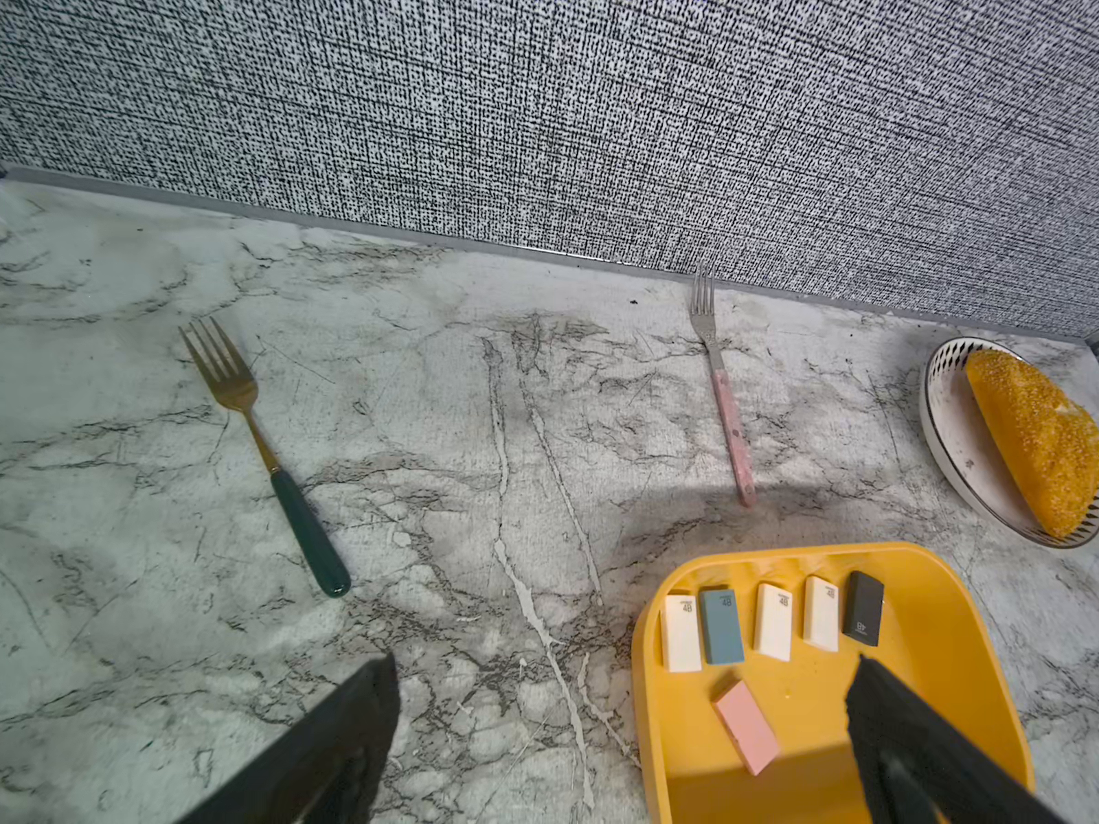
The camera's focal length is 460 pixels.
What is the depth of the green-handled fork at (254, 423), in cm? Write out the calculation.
True size ≈ 20.5 cm
Endpoints: (196, 320), (348, 590)
Apparent size = √((348 − 196)² + (590 − 320)²) = 310 px
Distance = focal length × true size / apparent size = 460 × 20.5 / 310 = 30.4 cm
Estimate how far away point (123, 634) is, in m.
0.24
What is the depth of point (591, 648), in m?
0.30
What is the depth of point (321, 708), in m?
0.08
